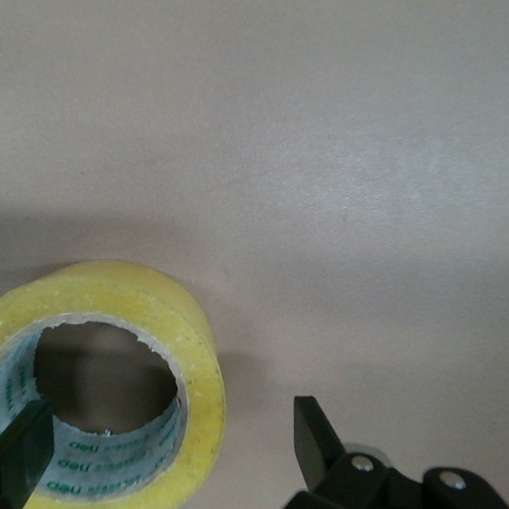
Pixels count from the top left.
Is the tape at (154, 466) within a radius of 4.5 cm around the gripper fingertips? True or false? True
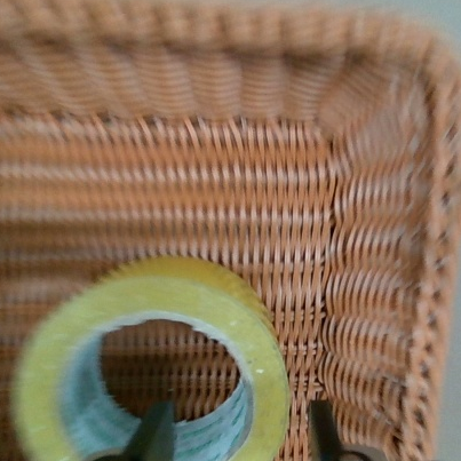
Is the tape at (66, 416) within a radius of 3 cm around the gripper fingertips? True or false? False
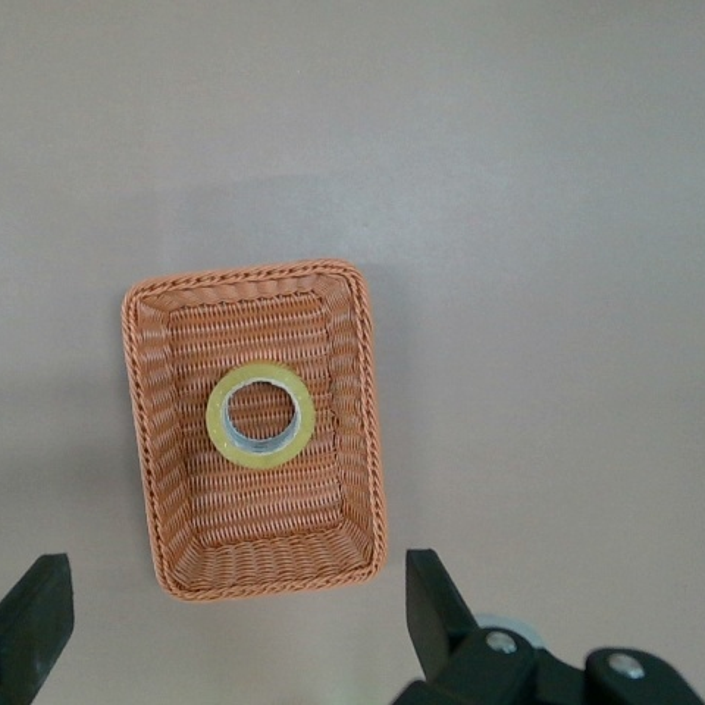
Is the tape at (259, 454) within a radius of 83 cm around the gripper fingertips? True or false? True
